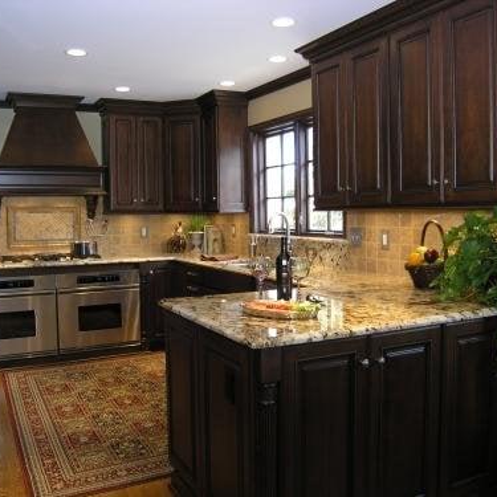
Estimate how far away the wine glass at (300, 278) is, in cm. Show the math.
Opposite edges: (300, 256), (301, 298)
Physical span ~ 20.0 cm
Apparent span = sqrt((301 - 300)**2 + (298 - 256)**2) = 42 px
Focal length ~ 590 px
Depth = focal length * physical span / apparent span = 590 * 20.0 / 42 = 281.0 cm
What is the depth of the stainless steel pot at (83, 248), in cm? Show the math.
Opposite edges: (70, 250), (98, 248)
Physical span ~ 27.8 cm
Apparent span = sqrt((98 - 70)**2 + (250 - 248)**2) = 28 px
Depth = focal length * physical span / apparent span = 590 * 27.8 / 28 = 585.8 cm
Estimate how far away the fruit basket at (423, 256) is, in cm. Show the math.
Opposite edges: (443, 228), (413, 287)
Physical span ~ 35.4 cm
Apparent span = sqrt((443 - 413)**2 + (287 - 228)**2) = 66 px
Depth = focal length * physical span / apparent span = 590 * 35.4 / 66 = 316.5 cm
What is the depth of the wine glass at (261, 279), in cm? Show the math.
Opposite edges: (259, 256), (262, 298)
Physical span ~ 20.6 cm
Apparent span = sqrt((262 - 259)**2 + (298 - 256)**2) = 42 px
Depth = focal length * physical span / apparent span = 590 * 20.6 / 42 = 289.4 cm
